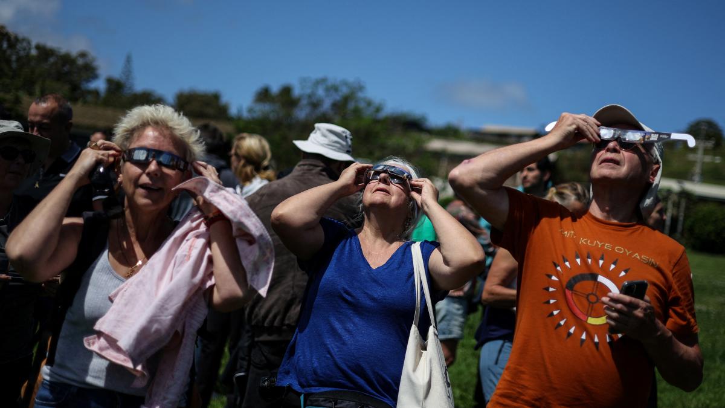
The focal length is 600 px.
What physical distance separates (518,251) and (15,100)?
8.22 m

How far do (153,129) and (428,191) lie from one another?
4.46ft

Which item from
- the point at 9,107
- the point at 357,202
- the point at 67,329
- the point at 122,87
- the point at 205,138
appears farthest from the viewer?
the point at 122,87

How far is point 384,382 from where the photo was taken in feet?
8.87

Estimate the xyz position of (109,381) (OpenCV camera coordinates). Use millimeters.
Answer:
(-1063, 745, 2527)

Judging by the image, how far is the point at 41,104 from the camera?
4973 mm

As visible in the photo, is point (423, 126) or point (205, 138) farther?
point (423, 126)

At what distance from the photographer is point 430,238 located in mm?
4180

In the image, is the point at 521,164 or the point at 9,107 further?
the point at 9,107

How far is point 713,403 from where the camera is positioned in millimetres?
6637

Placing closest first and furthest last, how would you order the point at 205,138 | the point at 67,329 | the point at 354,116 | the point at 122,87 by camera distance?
the point at 67,329 → the point at 205,138 → the point at 354,116 → the point at 122,87

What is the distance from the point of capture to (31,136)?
3.28 m

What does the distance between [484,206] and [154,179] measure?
1501 millimetres

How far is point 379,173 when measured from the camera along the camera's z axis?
3057 millimetres

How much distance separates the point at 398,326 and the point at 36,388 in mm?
1663

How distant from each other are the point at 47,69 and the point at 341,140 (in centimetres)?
1547

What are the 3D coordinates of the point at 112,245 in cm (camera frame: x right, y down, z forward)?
(-113, 19, 271)

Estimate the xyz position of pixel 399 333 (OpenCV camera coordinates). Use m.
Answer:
(0.17, 0.59, 2.77)

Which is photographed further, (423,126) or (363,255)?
(423,126)

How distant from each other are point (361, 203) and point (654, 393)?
2114 mm

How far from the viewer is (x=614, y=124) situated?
2.95 m

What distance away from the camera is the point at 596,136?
2787 mm

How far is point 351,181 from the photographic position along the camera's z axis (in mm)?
3059
